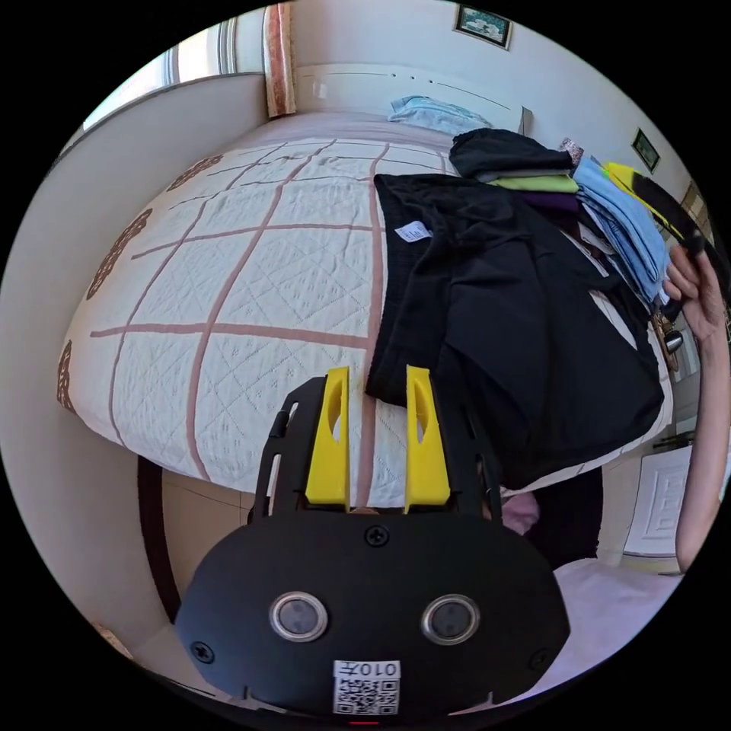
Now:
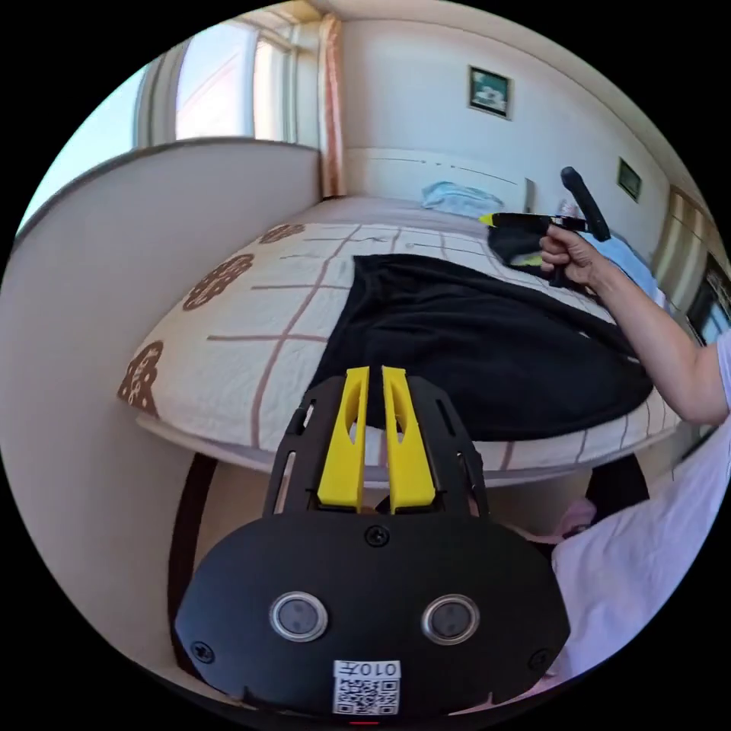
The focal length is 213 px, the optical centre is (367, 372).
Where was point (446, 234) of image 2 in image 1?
[396, 146]
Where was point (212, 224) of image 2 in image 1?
[115, 191]
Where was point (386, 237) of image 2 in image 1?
[304, 154]
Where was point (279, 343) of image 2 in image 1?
[124, 336]
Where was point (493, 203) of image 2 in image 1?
[478, 122]
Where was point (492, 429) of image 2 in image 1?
hidden
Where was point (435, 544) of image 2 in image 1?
on the gripper
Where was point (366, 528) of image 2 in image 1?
on the gripper
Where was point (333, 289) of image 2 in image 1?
[193, 242]
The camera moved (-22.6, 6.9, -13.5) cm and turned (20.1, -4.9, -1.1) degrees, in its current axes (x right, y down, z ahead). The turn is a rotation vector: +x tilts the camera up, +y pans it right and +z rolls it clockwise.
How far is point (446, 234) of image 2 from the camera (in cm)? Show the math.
In image 1: (396, 146)
Lens distortion: too large to triangulate
Depth by eye ≈ 93.0 cm
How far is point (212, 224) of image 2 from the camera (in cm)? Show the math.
In image 1: (115, 191)
Lens distortion: too large to triangulate
Depth by eye ≈ 62.8 cm
